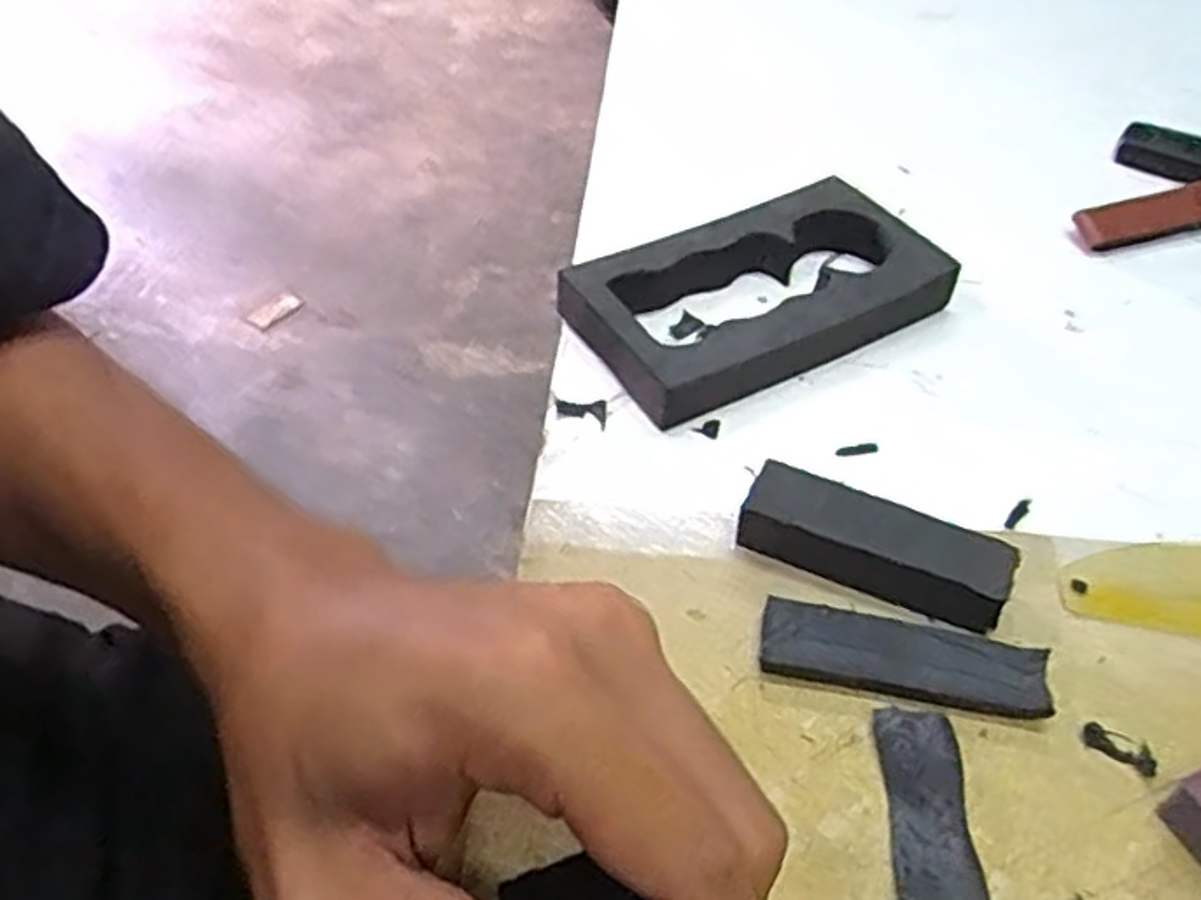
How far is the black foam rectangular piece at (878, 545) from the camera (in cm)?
31.0
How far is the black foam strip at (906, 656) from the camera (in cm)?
28.6
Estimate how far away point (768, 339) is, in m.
0.381
